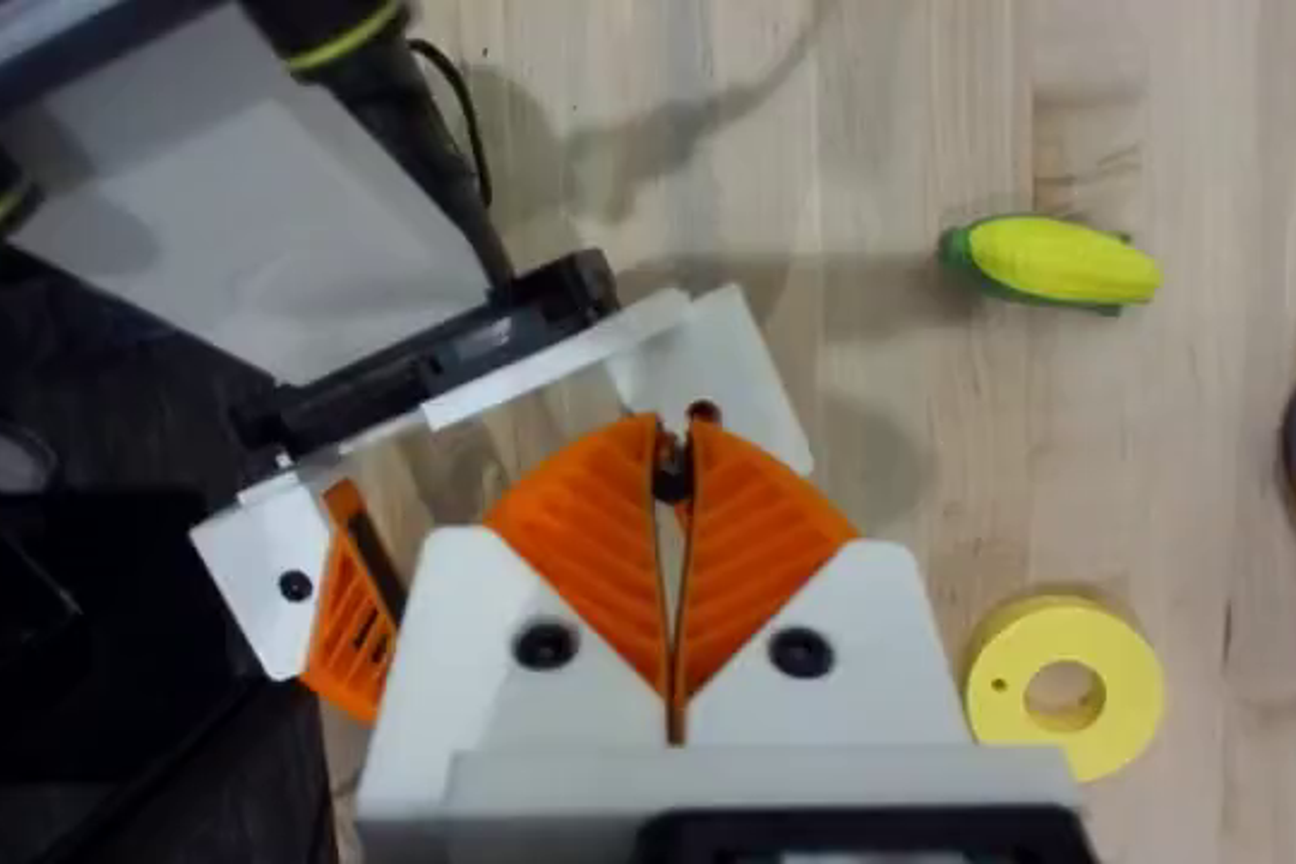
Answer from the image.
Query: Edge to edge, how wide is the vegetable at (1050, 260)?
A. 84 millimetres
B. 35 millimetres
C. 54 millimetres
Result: B
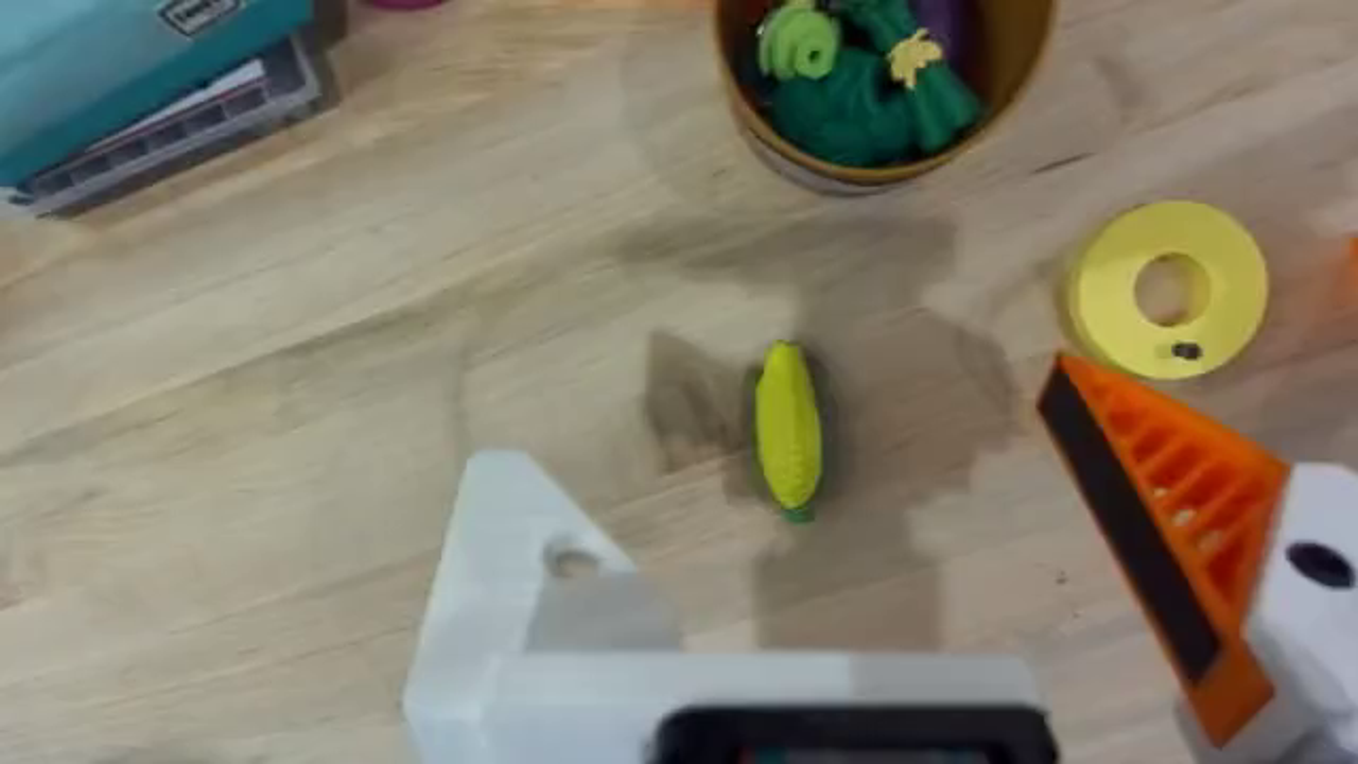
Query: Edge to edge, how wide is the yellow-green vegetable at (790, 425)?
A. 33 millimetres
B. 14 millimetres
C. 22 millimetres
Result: A
